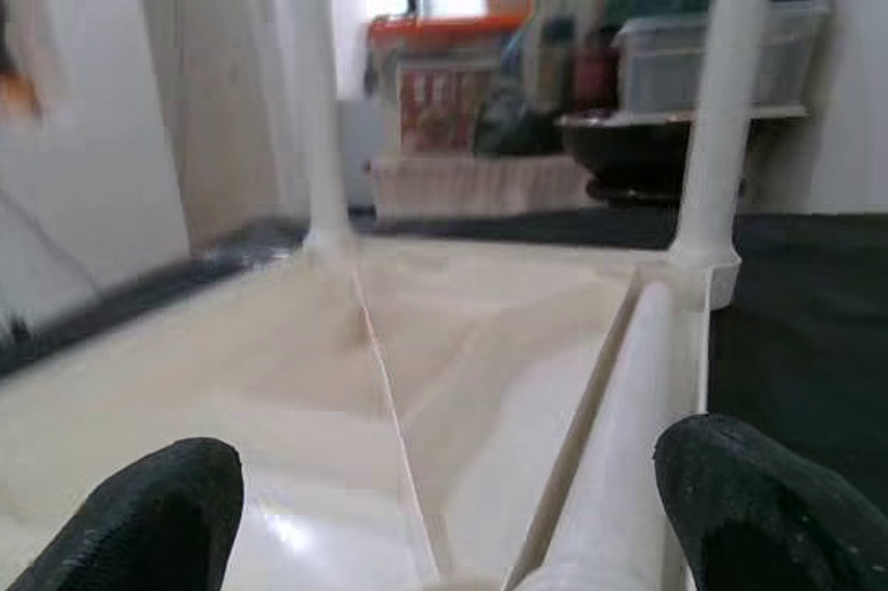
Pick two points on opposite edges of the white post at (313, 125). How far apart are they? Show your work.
True size ≈ 3.5 cm
Endpoints: (297, 127), (337, 124)
Apparent size = √((337 - 297)² + (127 - 124)²) = 40 px
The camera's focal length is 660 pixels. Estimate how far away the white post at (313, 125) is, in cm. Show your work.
Depth = focal length × true size / apparent size = 660 × 3.5 / 40 = 57.8 cm
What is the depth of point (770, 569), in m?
0.074
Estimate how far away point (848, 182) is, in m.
0.859
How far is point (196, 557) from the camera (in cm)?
8.3
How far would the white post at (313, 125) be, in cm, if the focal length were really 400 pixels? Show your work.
Depth = focal length × true size / apparent size = 400 × 3.5 / 40 = 35.0 cm
